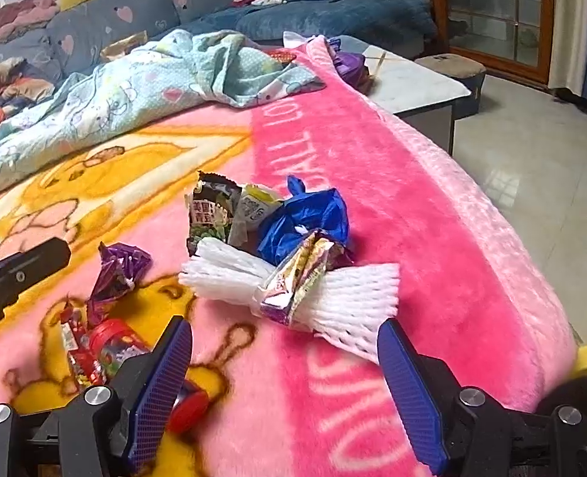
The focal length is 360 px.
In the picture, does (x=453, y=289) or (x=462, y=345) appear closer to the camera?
(x=462, y=345)

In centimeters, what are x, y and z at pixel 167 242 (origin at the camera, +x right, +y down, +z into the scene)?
(-11.3, 0.4, 31.0)

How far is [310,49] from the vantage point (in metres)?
0.71

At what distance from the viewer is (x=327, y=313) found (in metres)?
0.21

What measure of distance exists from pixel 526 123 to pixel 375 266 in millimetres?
1669

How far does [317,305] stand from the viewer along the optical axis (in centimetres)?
21.1

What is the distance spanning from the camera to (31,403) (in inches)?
7.93

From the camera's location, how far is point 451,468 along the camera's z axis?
0.06 metres

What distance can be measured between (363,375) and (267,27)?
1978 mm

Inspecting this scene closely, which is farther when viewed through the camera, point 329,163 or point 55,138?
point 55,138

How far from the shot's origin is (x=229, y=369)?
212mm

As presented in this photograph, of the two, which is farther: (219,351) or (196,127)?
(196,127)

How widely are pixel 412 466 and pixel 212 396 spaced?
0.12 metres

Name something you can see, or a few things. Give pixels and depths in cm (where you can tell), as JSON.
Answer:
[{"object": "white foam net sleeve", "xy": [334, 298]}, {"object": "crumpled foil wrapper", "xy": [299, 279], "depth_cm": 21.2}, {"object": "pink plush blanket", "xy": [404, 213], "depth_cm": 28.8}]

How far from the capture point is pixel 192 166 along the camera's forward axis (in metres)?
0.40

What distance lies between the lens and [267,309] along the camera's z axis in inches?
8.14

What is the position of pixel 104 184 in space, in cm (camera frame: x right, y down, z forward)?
(-24.5, -6.9, 41.8)

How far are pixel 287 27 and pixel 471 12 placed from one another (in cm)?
129.5
